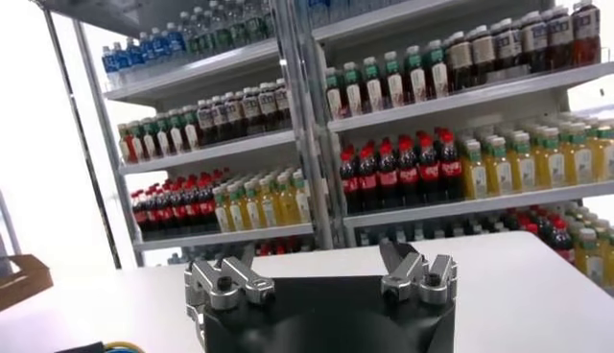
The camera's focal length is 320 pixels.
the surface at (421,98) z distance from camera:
110 cm
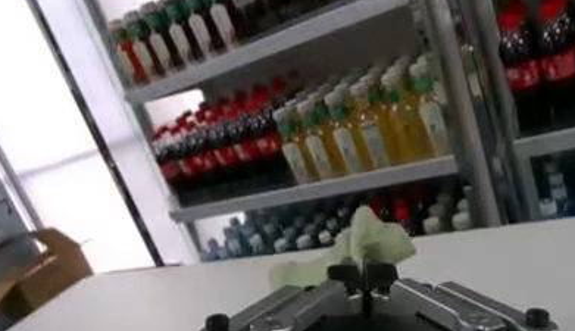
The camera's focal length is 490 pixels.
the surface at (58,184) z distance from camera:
289 cm
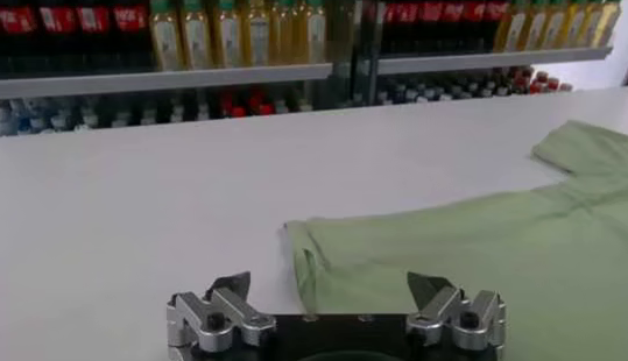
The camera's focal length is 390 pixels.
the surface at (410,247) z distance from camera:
32 cm
